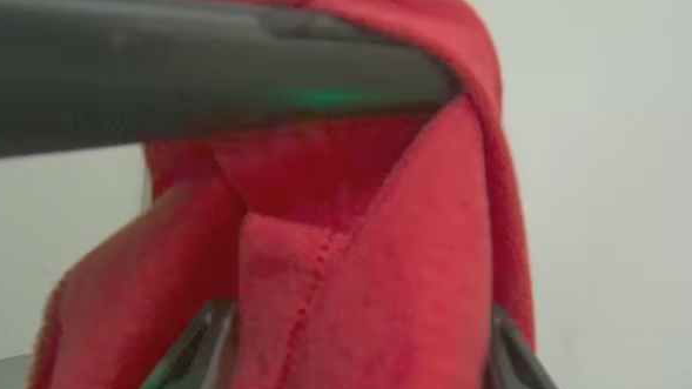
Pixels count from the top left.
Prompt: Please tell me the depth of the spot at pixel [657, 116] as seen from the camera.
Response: 53.0 centimeters.

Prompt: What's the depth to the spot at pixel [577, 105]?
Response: 58.5 centimeters.

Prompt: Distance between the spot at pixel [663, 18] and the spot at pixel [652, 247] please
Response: 20.7 centimeters.

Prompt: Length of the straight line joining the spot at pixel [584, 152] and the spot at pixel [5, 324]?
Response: 74.4 centimeters.

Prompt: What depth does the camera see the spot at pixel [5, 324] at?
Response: 74.2 centimeters.

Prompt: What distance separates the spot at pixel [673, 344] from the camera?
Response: 51.4 centimeters.

